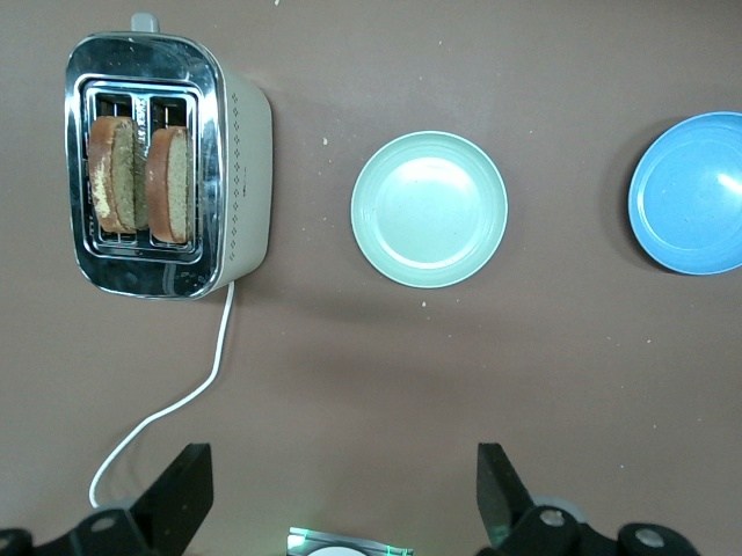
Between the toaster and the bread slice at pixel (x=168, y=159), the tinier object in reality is the bread slice.
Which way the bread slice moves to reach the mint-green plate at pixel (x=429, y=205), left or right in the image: right.
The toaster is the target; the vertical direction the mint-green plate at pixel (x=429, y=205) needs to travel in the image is up.
